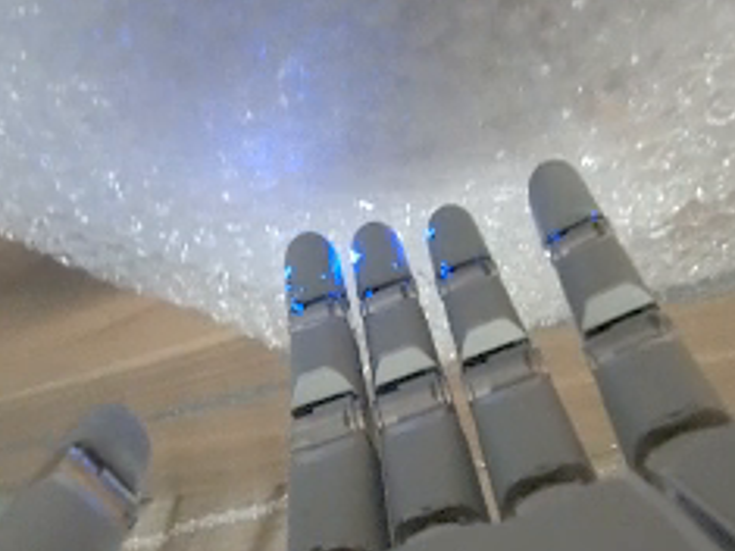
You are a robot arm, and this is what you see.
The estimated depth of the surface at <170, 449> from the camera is 61 centimeters.
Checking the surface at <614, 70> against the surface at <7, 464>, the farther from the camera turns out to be the surface at <7, 464>.
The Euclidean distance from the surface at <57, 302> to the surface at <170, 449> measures 32 centimeters.
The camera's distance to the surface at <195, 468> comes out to 70 centimeters.
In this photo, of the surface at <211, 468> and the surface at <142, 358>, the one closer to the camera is the surface at <142, 358>.
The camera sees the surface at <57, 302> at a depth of 33 centimeters.
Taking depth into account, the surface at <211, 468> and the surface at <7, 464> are 21 centimeters apart.
